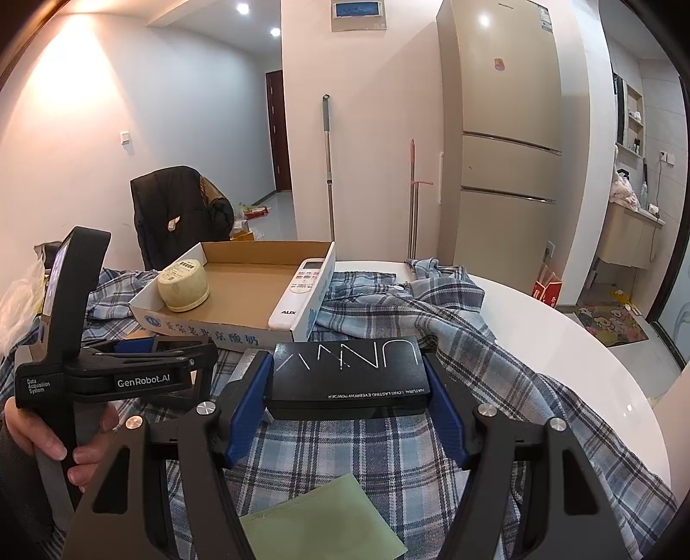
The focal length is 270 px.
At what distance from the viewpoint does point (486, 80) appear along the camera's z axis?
0.715 metres

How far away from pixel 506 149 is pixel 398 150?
26.30 inches

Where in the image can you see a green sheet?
(322,521)

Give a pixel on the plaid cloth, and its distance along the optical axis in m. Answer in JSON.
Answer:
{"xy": [431, 309], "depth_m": 0.243}

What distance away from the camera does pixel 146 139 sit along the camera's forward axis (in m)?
1.450

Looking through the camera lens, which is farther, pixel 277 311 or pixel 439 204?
pixel 439 204

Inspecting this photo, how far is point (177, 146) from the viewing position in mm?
1850

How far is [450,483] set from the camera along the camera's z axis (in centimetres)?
13.3

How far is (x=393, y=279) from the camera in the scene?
354 mm

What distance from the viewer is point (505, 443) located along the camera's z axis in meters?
0.054

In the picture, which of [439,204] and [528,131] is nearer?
[528,131]

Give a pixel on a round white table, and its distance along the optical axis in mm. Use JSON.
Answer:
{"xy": [561, 344], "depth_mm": 232}

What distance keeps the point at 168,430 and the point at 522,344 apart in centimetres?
31.6

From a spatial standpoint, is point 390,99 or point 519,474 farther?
point 390,99

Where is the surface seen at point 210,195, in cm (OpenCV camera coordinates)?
(-75.6, -52.5, 130.6)

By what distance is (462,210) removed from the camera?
41.93 inches

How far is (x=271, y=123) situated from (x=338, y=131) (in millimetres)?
3042

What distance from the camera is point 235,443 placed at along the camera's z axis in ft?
0.210

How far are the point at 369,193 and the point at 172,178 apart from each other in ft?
3.865

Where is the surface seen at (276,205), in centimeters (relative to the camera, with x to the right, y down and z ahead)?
(-93.8, -113.8, 347.7)
